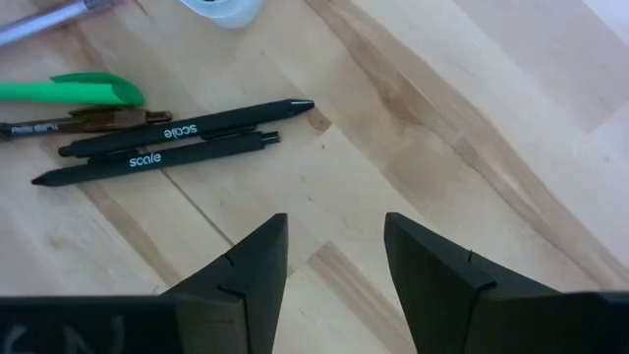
To line the gripper up with the brown pen located at (92, 119), it should move 13.3 centimetres left and 2.3 centimetres up.
Compared with the fingertips, the dark pen located at (114, 166) sits off to the side by 12.0 centimetres left.
The horizontal offset in the image from the tool tip to the pale purple pen located at (37, 23) is 16.6 centimetres left.
As shown by the wrist cam, the gripper reaches the pale purple pen located at (37, 23) in aim by moving up.
To be in line with the green pen located at (99, 88), the fingertips should slide 12.6 centimetres left.
